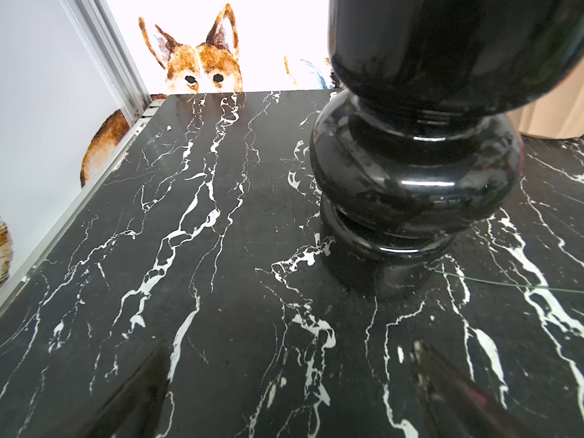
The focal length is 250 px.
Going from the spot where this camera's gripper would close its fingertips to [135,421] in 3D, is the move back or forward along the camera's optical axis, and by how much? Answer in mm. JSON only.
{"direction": "back", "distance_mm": 24}

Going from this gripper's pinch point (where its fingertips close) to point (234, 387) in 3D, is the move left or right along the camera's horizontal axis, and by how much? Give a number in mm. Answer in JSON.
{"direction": "left", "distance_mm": 34}

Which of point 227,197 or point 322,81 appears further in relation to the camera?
point 322,81

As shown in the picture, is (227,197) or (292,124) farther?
(292,124)

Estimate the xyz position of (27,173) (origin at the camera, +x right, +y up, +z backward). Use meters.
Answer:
(-0.294, 0.048, -0.272)

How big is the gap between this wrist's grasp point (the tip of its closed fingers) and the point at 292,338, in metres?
0.068

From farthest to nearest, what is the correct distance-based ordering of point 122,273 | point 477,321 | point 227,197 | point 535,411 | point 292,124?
point 292,124
point 227,197
point 122,273
point 477,321
point 535,411

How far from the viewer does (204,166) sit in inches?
10.72

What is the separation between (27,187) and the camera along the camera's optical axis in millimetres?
271

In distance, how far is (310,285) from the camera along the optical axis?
0.595 ft

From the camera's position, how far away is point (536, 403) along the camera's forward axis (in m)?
0.133

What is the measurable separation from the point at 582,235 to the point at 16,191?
0.528 m

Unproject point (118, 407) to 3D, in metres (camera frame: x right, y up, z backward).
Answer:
(-0.046, -0.047, -0.066)

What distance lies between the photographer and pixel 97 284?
193 millimetres

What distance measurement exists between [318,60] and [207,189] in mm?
257

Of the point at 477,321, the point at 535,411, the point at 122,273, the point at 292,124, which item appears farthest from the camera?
the point at 292,124

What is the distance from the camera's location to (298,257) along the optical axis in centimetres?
19.6

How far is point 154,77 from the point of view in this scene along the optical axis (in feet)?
1.300

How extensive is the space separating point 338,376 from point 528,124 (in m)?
0.305

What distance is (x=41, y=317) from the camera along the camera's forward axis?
0.181m

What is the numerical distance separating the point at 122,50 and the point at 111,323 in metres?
0.382

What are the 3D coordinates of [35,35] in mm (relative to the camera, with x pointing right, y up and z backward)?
(-293, 196, -275)

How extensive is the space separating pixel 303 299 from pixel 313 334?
0.91 inches

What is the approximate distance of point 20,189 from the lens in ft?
0.868

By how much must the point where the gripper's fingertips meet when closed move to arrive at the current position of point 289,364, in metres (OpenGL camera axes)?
(-0.001, -0.035, -0.056)

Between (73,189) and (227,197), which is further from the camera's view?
(73,189)
